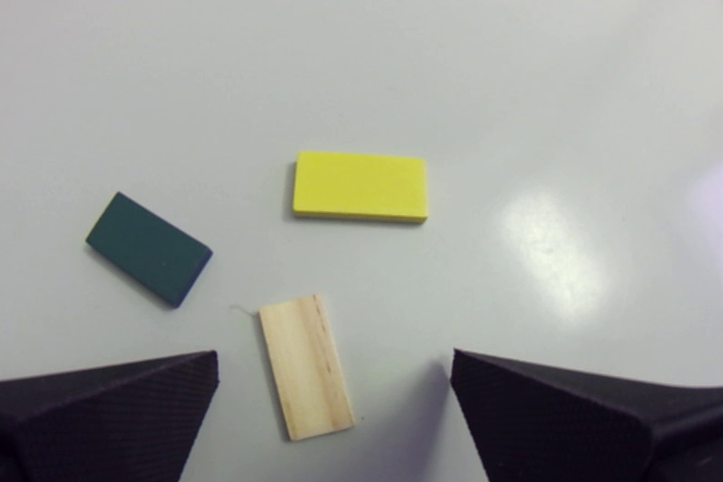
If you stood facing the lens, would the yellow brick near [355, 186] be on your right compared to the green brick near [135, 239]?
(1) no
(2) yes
1
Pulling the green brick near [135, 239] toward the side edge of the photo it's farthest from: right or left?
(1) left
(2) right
2
